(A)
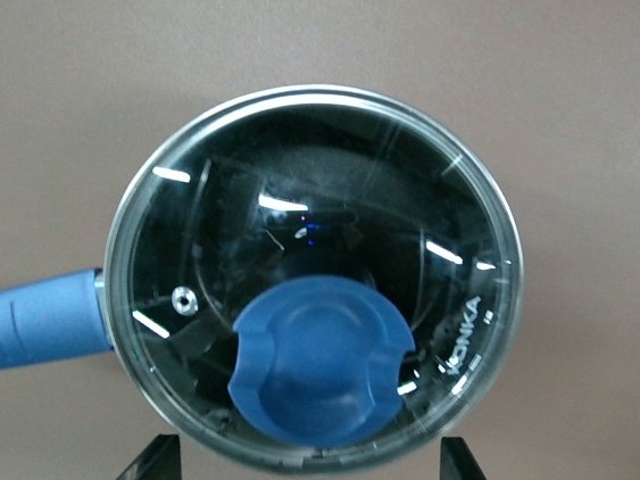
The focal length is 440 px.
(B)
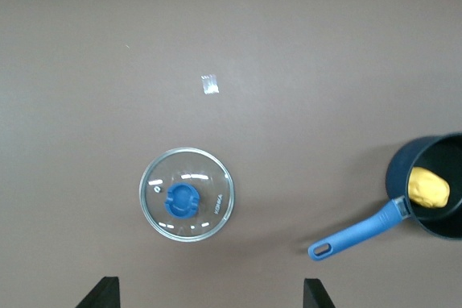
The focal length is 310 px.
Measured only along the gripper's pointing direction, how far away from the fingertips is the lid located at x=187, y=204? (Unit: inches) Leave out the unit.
14.2
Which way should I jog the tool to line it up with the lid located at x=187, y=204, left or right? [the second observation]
left
